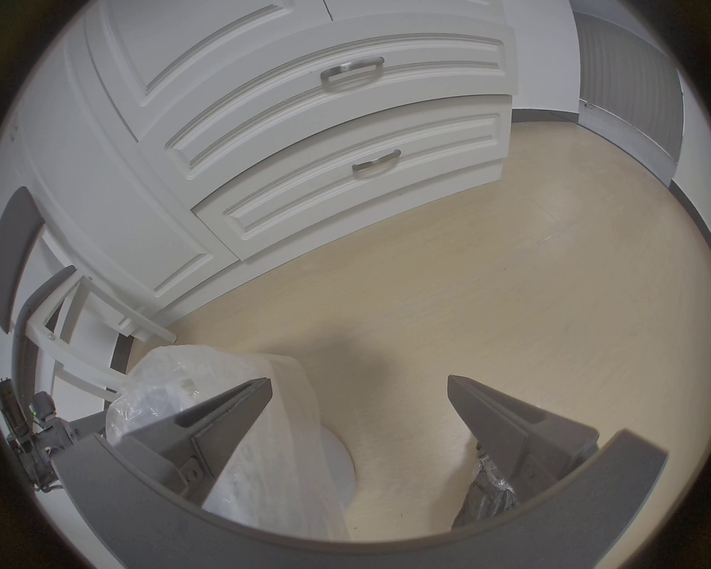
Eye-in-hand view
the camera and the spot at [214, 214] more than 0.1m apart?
Yep.
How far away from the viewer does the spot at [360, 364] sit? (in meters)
0.311m.
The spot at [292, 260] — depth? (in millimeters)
521mm.
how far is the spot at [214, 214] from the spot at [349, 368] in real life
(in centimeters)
41.8cm.
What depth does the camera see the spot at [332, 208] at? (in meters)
0.421m.
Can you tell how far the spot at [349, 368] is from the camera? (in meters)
0.312m.
